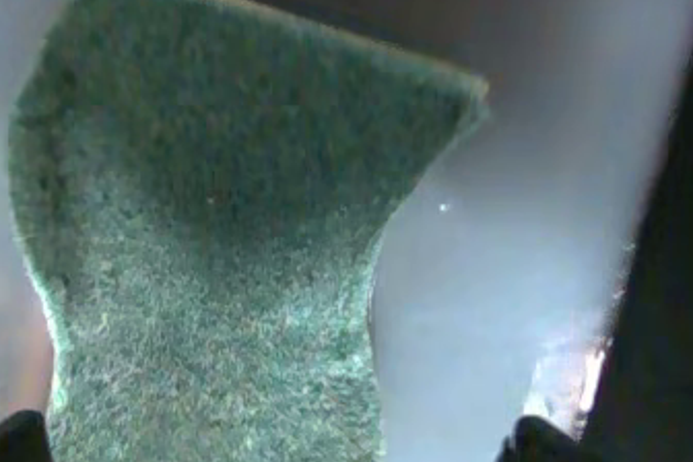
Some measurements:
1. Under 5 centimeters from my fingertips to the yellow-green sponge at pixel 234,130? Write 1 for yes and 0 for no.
0
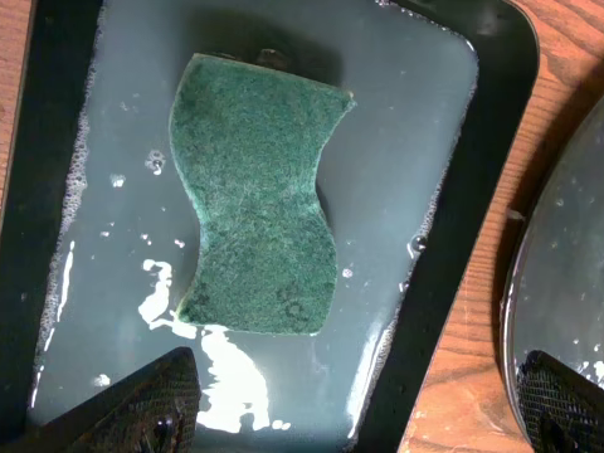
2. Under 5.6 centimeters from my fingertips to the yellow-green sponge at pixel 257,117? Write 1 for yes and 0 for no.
0
